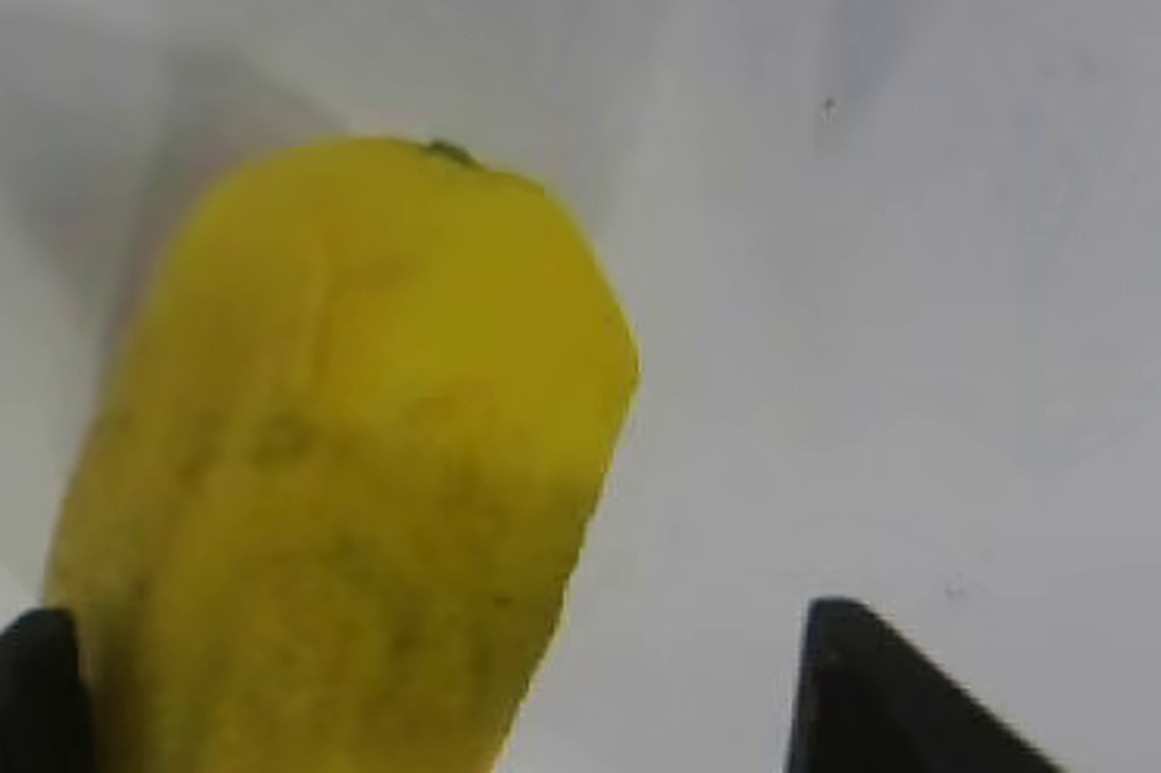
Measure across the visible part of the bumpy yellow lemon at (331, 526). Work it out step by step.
Real size ≈ 4.3 cm
Edge pixels: (93, 431), (558, 617)
Apparent size = √((558 − 93)² + (617 − 431)²) = 501 px
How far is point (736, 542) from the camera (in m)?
0.168
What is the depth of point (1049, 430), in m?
0.171
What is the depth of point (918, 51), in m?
0.158
